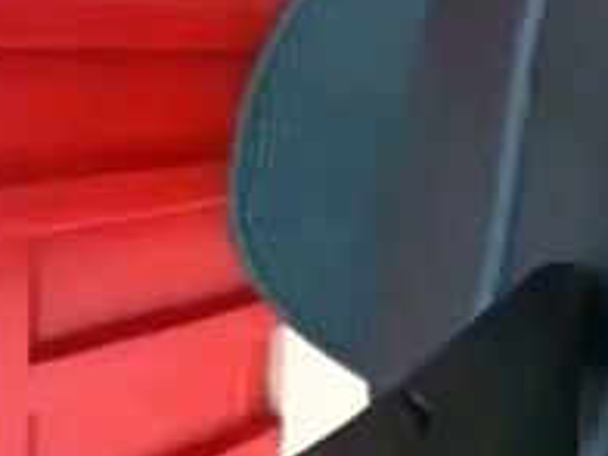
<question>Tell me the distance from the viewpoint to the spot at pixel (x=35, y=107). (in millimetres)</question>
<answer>about 181 mm</answer>
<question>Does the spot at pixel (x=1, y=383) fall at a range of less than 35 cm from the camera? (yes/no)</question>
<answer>yes</answer>
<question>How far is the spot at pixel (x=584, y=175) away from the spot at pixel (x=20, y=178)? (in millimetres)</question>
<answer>about 108 mm</answer>
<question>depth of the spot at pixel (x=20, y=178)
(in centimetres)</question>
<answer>about 18.1 cm</answer>
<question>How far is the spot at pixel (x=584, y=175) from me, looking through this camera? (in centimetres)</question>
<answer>about 10.1 cm</answer>
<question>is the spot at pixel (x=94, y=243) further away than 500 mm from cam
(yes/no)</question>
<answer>no</answer>
